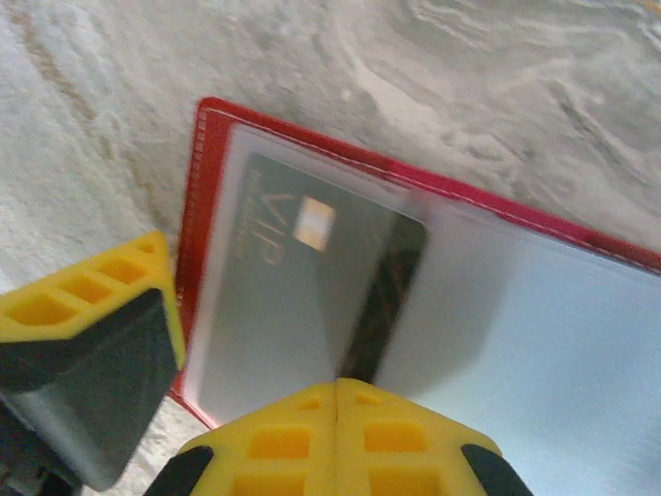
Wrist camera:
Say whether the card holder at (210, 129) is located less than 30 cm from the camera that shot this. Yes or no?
yes

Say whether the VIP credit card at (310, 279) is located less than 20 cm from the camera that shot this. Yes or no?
yes

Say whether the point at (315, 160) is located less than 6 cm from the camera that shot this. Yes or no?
no

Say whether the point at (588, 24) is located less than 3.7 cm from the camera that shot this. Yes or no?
no

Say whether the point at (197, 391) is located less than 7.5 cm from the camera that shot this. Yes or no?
no

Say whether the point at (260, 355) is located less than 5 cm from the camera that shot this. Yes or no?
no

